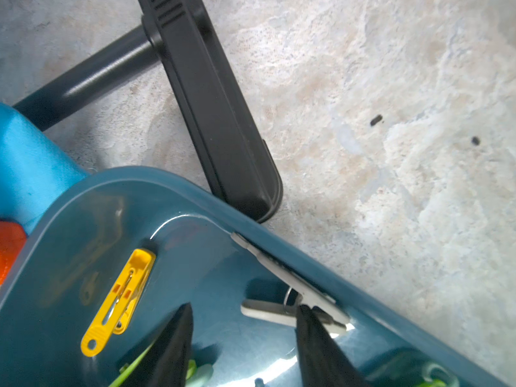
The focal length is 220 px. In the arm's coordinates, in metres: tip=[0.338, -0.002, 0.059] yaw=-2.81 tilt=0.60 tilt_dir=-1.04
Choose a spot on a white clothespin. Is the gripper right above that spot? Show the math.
White clothespin: at (270, 313)
Where the gripper would land: (258, 288)
Gap right in the image ≈ 0.008 m
Gap up in the image ≈ -0.008 m
Image right, in the arm's axes = (cos(yaw), sin(yaw)) = (cos(-2.81), sin(-2.81)) = (-0.946, -0.326)
Image up, in the arm's axes = (-sin(yaw), cos(yaw)) = (0.326, -0.946)
Move = gap right × image right + gap up × image up = 0.008 × (-0.946, -0.326) + (-0.008) × (0.326, -0.946) = (-0.010, 0.005) m
Goal = tip + move = (0.338, -0.002) + (-0.010, 0.005) = (0.328, 0.003) m
Length of the move = √((-0.010)² + 0.005²) = 0.011 m
Lined up (within 0.02 m)? 0.011 < 0.02, so yes
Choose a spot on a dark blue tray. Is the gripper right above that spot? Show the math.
Dark blue tray: at (186, 188)
Where the gripper would land: (258, 288)
Gap right in the image ≈ -0.022 m
Gap up in the image ≈ 0.051 m
Image right, in the arm's axes = (cos(yaw), sin(yaw)) = (cos(-2.81), sin(-2.81)) = (-0.946, -0.326)
Image up, in the arm's axes = (-sin(yaw), cos(yaw)) = (0.326, -0.946)
Move = gap right × image right + gap up × image up = -0.022 × (-0.946, -0.326) + 0.051 × (0.326, -0.946) = (0.037, -0.041) m
Goal = tip + move = (0.338, -0.002) + (0.037, -0.041) = (0.375, -0.043) m
Length of the move = √(0.037² + (-0.041)²) = 0.055 m
Lined up (within 0.02 m)? 0.055 ≥ 0.02, so no
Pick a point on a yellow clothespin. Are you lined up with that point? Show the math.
Yellow clothespin: at (117, 302)
Where the gripper would land: (258, 288)
Gap right in the image ≈ -0.084 m
Gap up in the image ≈ -0.006 m
Image right, in the arm's axes = (cos(yaw), sin(yaw)) = (cos(-2.81), sin(-2.81)) = (-0.946, -0.326)
Image up, in the arm's axes = (-sin(yaw), cos(yaw)) = (0.326, -0.946)
Move = gap right × image right + gap up × image up = -0.084 × (-0.946, -0.326) + (-0.006) × (0.326, -0.946) = (0.078, 0.033) m
Goal = tip + move = (0.338, -0.002) + (0.078, 0.033) = (0.416, 0.031) m
Length of the move = √(0.078² + 0.033²) = 0.085 m
Lined up (within 0.02 m)? 0.085 ≥ 0.02, so no
